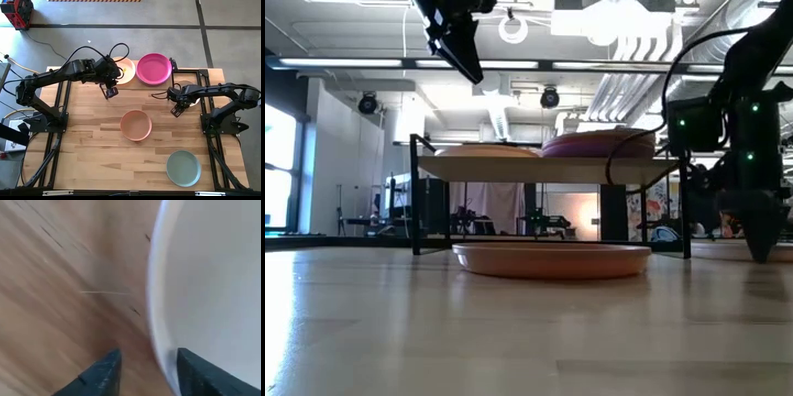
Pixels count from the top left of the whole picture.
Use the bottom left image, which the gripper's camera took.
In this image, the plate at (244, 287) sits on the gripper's right.
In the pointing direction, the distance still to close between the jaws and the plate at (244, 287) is 0.008 m.
